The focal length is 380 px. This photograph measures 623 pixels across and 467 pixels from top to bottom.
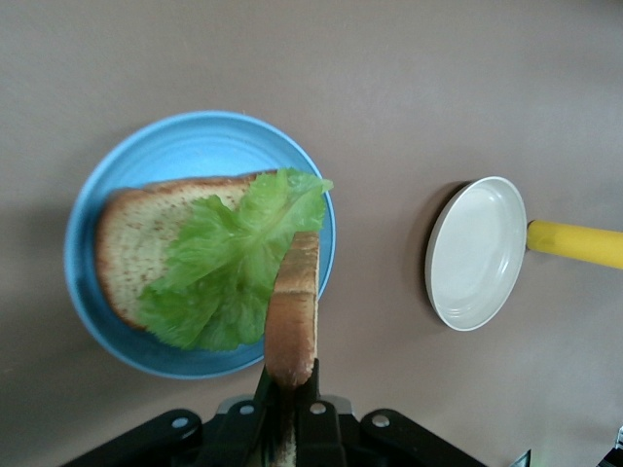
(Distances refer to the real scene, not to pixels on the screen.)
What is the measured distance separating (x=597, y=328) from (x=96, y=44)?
103.6cm

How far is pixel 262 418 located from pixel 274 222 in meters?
0.163

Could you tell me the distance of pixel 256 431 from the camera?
0.106 meters

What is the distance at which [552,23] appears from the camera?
507mm

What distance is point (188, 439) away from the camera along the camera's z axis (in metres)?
0.106

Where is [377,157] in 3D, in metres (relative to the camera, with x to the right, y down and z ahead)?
(0.063, -0.081, 0.378)

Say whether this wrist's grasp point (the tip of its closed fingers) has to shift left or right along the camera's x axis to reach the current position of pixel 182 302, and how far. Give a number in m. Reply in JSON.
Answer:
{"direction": "left", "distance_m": 0.084}

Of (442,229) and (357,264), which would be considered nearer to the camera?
(357,264)

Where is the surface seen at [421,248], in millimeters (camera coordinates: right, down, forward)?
(126, 13, 443)

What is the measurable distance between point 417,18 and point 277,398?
38.2cm

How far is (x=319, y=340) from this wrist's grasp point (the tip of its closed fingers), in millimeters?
221

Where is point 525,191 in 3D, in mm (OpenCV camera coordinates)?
(310, -69, 551)

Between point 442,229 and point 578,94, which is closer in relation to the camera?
point 442,229

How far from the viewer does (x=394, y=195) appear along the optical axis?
1.318 ft

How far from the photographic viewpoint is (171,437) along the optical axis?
0.336ft

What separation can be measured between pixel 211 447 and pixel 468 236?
1.487ft

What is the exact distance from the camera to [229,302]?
0.932 feet

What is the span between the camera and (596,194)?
27.51 inches

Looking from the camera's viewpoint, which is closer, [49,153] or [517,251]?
[49,153]

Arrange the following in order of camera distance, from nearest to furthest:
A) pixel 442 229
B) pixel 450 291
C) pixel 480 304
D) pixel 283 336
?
pixel 283 336 < pixel 442 229 < pixel 450 291 < pixel 480 304

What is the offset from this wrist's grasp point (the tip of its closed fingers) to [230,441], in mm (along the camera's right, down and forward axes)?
(-11, -10, -68)

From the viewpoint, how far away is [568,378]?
800 millimetres

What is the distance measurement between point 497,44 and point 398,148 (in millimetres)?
203

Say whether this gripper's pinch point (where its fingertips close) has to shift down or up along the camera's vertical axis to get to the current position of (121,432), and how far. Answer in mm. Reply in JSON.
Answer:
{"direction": "down", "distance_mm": 87}

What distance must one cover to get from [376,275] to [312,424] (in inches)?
12.20

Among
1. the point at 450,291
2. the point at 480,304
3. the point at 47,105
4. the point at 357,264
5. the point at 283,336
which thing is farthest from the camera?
the point at 480,304

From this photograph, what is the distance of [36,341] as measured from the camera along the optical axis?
0.803ft
